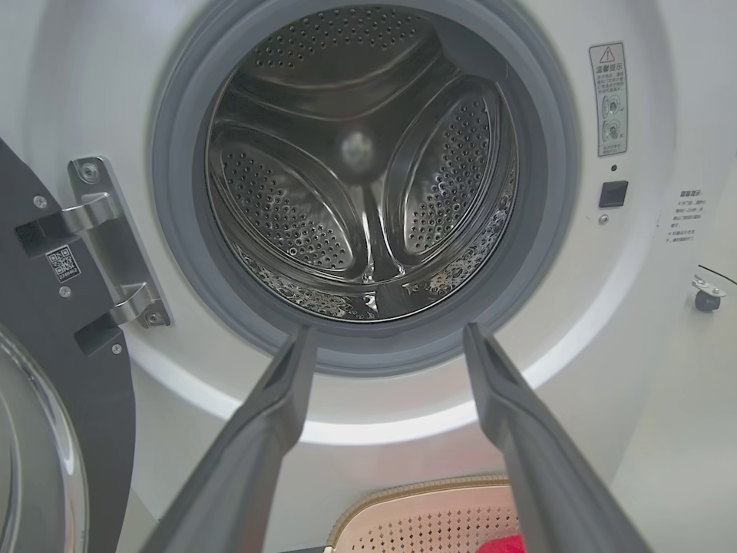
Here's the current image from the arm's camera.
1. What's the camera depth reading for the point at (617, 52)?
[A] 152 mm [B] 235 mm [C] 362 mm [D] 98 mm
[B]
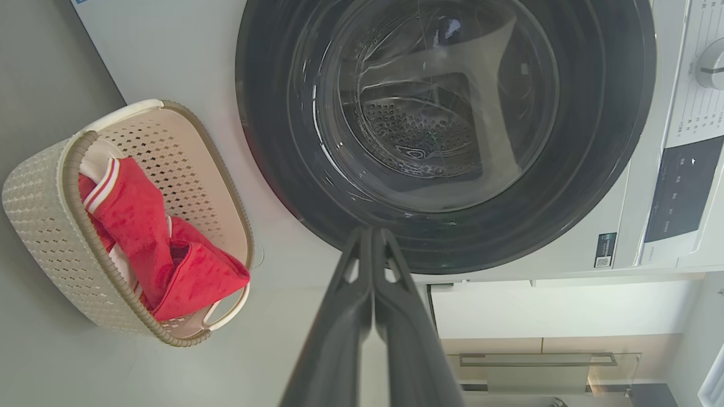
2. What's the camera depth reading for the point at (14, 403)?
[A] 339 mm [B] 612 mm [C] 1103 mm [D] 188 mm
[A]
